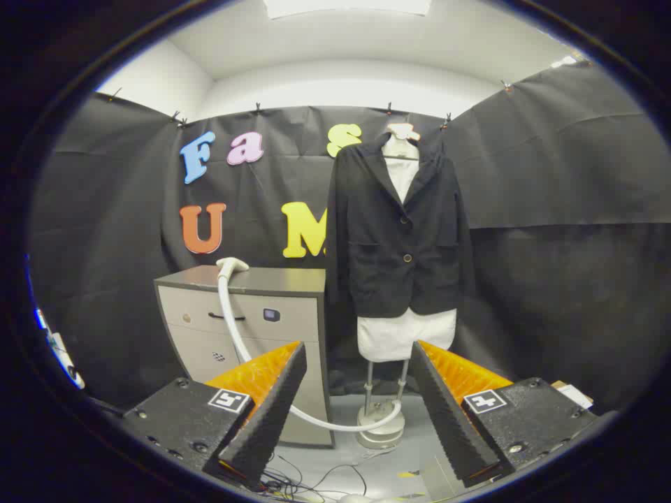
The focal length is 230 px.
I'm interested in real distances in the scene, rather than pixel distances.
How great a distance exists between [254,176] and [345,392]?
1.550m

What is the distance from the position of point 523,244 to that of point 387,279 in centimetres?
55.9

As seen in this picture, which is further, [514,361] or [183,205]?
[183,205]

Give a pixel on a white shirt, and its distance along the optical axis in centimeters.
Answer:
(405, 334), 60.9 centimeters

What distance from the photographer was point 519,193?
607 millimetres

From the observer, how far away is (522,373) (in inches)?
19.73

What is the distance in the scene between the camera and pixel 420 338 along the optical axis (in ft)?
2.004

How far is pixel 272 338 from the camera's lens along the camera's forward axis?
542mm

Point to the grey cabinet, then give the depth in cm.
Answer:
[246,314], 53.6 cm

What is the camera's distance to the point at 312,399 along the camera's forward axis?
1.866ft

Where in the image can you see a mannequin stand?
(380, 426)

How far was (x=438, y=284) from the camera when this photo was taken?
1.974 feet

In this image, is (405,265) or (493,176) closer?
(405,265)

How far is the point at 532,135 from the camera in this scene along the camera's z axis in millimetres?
471

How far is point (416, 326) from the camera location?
0.611 meters

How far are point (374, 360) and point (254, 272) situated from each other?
1.688ft

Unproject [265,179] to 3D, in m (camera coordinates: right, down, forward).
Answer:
(-0.369, -0.417, 1.064)

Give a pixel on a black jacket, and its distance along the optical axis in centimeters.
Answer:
(400,237), 61.6 centimeters

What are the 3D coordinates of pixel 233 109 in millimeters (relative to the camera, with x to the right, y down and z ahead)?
(-683, -1015, 1016)

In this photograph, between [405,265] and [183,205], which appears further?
[183,205]

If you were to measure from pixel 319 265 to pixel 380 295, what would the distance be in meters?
0.576
